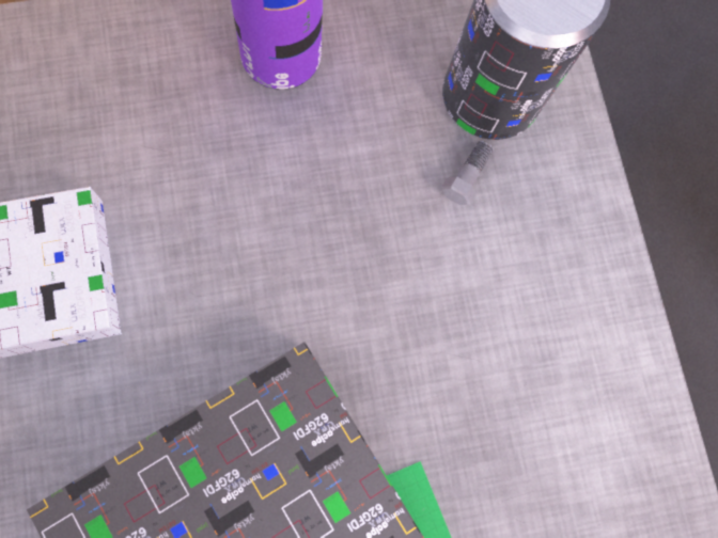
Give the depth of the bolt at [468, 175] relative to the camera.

Approximately 17.9 inches

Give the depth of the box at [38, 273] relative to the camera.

Approximately 16.1 inches

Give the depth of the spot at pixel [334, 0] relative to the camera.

Approximately 19.5 inches

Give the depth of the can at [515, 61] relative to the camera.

Approximately 15.0 inches

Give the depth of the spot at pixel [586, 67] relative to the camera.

Approximately 19.5 inches

